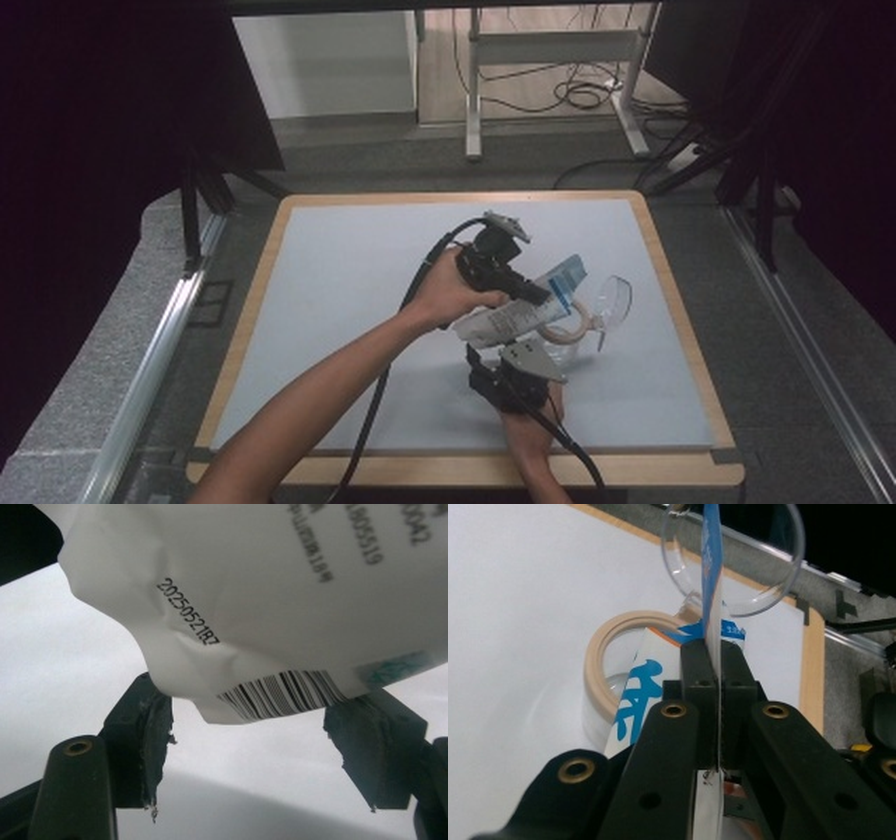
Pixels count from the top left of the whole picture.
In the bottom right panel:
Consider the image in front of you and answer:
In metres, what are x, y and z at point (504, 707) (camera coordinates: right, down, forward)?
(-0.128, 0.027, 0.238)

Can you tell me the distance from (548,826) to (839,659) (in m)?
1.484

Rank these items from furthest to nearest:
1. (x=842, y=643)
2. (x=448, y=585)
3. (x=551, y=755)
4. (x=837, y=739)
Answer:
(x=842, y=643) → (x=837, y=739) → (x=448, y=585) → (x=551, y=755)

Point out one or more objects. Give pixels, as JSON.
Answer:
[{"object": "ring", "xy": [601, 654]}]

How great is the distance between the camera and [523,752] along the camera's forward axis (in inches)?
8.95

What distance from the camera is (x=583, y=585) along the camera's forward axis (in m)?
0.309

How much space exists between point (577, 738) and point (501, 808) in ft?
0.216

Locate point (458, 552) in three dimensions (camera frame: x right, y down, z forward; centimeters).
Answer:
(-19.8, -11.1, 28.8)

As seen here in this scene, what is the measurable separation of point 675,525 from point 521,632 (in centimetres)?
17.2

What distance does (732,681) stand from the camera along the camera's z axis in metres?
0.088

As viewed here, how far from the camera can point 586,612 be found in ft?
0.972

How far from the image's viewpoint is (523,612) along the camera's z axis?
27.8cm

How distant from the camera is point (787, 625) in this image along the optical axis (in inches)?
14.40

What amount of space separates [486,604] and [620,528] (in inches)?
6.99

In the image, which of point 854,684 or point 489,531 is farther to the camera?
point 854,684

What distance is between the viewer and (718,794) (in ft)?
0.307

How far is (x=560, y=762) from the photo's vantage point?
0.203 feet

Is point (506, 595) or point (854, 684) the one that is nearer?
point (506, 595)
